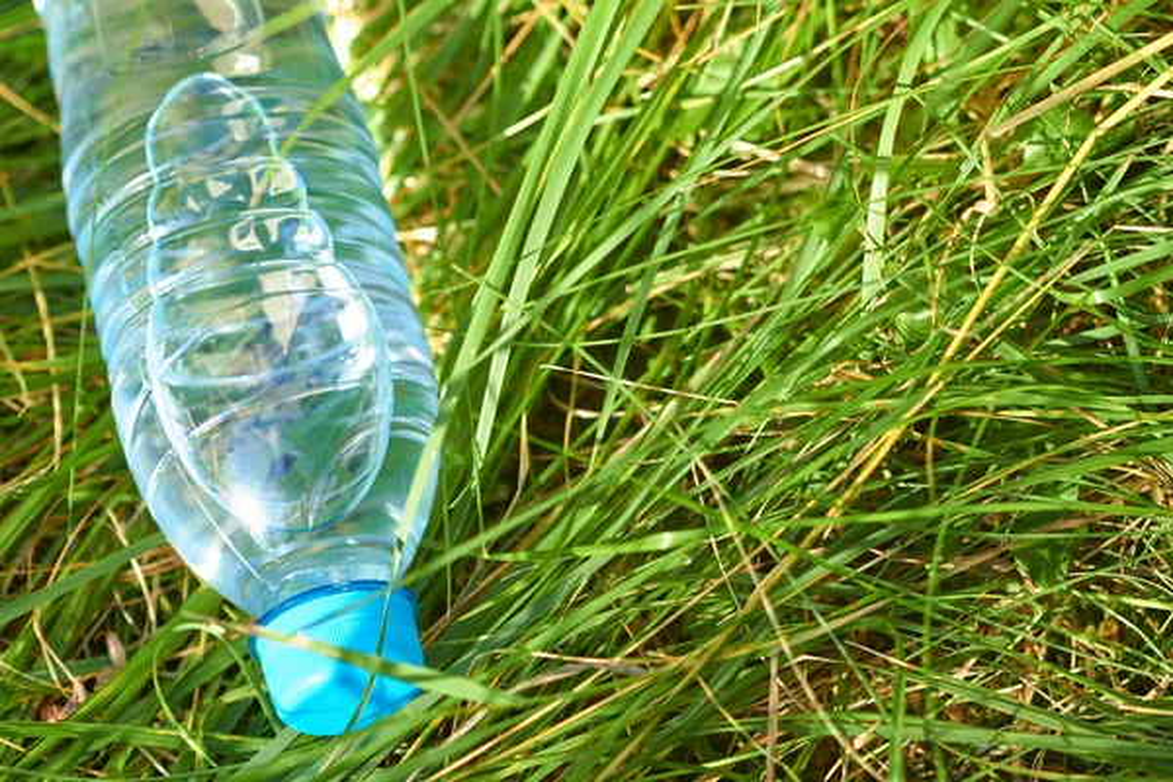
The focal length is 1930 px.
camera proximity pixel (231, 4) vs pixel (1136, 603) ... pixel (1136, 603)
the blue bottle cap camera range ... 338 mm
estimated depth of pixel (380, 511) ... 373 mm
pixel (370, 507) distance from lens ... 372 mm
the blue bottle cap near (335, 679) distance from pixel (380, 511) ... 44 mm
